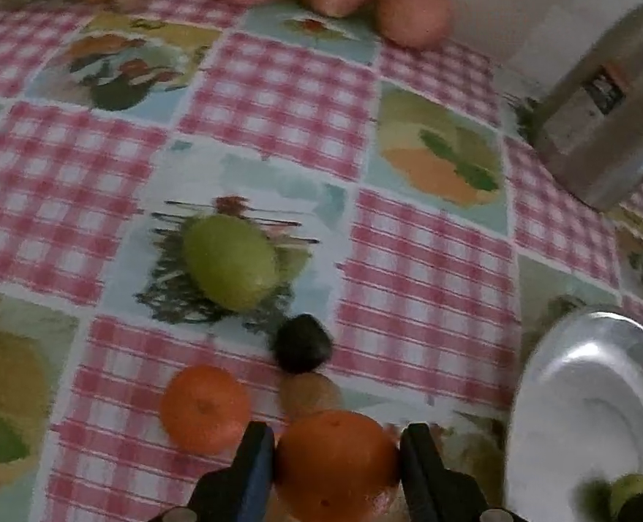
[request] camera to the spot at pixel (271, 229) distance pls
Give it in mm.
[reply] The spot at pixel (271, 229) sits about 252mm away.
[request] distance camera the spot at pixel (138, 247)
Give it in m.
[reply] I'd estimate 0.225m.
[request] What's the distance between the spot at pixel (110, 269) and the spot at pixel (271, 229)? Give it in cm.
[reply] They're about 9.1cm apart.
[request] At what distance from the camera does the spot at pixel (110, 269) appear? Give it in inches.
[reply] 8.5in, roughly.
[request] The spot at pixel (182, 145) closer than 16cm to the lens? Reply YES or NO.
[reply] NO
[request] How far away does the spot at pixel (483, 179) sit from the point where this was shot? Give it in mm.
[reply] The camera is 321mm from the spot at pixel (483, 179).
